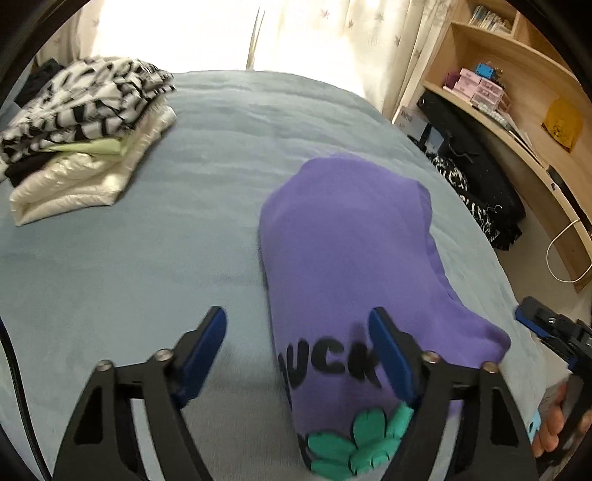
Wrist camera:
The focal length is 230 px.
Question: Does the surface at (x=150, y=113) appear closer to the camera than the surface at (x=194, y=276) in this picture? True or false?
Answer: false

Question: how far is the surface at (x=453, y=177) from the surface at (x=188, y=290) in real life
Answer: 98.0 cm

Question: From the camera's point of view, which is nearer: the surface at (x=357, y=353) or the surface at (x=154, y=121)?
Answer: the surface at (x=357, y=353)

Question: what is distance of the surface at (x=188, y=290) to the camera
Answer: 20.8 cm

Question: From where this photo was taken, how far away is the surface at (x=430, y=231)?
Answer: 37.2 cm

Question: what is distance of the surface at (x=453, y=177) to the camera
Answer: 73.3 cm

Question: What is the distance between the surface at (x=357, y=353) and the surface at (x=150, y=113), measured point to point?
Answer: 44.2 cm

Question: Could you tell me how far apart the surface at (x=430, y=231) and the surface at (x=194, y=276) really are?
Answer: 39.5 cm

